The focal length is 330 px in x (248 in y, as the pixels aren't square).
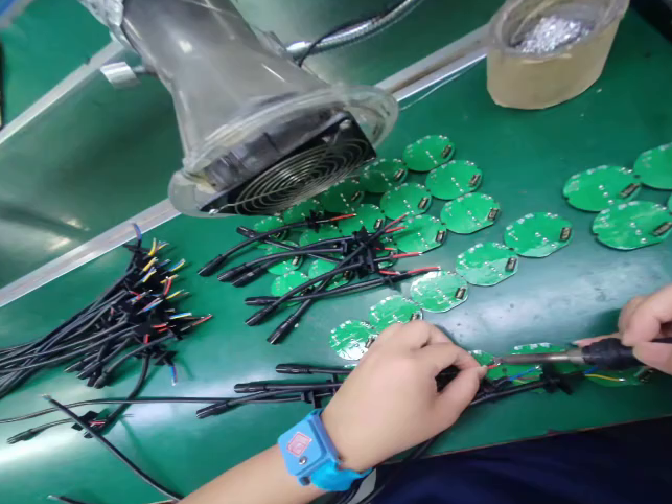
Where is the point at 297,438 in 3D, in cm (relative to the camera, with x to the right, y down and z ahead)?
(-2.2, 13.7, 16.1)

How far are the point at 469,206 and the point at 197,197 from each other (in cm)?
20.2

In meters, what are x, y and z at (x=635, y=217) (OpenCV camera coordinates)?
(0.203, -0.031, 0.218)

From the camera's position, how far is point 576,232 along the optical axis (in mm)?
232

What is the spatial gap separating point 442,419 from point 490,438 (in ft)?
0.228

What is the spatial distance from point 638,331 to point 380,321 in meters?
0.167

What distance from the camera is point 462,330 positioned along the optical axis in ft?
0.769

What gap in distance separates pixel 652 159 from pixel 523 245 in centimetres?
11.0

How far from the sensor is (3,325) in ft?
1.803

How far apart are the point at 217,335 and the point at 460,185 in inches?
11.81

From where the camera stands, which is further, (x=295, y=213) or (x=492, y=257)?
(x=295, y=213)

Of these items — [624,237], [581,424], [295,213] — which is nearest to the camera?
[581,424]

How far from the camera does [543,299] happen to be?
0.724ft

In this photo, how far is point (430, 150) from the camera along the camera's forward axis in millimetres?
313

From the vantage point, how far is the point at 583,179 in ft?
0.803

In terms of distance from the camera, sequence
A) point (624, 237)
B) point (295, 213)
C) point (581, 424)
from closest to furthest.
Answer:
point (581, 424) → point (624, 237) → point (295, 213)

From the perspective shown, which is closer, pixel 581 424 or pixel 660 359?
pixel 660 359

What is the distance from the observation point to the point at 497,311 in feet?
0.752

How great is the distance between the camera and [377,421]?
0.157m

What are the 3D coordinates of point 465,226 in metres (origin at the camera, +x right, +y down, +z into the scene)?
(0.105, -0.026, 0.269)

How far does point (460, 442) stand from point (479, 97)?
14.80 inches

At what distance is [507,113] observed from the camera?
11.90 inches
